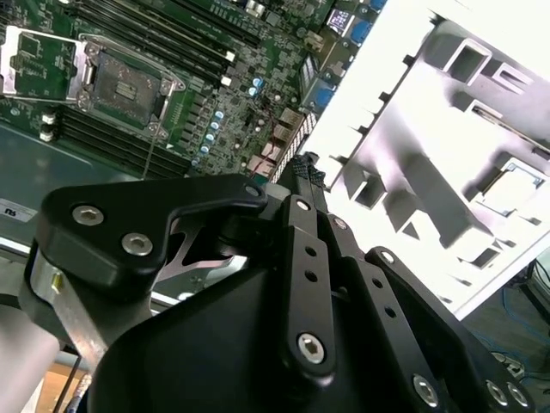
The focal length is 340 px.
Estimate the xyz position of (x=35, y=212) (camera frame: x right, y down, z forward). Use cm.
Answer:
(-19.9, 0.6, 28.2)

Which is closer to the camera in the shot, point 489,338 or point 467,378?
point 467,378

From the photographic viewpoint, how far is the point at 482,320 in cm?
169.8

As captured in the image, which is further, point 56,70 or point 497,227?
point 497,227

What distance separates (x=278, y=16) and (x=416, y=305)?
222mm

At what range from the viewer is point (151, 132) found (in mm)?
352

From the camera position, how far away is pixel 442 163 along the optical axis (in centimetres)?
37.7

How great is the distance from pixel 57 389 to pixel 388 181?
918 mm

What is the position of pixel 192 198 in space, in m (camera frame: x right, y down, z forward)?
(-0.023, -0.002, 0.097)

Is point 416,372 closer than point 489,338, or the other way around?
point 416,372

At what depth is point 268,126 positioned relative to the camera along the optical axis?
34.4cm

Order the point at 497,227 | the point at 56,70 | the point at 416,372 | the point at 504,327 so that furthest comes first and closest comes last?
the point at 504,327 → the point at 497,227 → the point at 56,70 → the point at 416,372

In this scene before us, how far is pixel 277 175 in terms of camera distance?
1.074 feet

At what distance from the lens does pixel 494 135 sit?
0.357m

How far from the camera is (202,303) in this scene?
2.80 inches

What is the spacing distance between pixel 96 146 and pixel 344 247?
1.110ft

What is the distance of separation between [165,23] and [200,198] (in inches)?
10.50

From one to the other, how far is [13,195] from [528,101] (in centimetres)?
48.8

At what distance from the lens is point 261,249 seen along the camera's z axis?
4.39 inches

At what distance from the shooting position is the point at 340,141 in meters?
0.374

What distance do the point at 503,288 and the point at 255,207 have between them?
187.0 centimetres

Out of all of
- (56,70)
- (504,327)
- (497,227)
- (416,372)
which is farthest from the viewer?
(504,327)

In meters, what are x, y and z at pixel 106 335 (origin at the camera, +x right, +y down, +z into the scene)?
(-0.032, 0.025, 0.065)
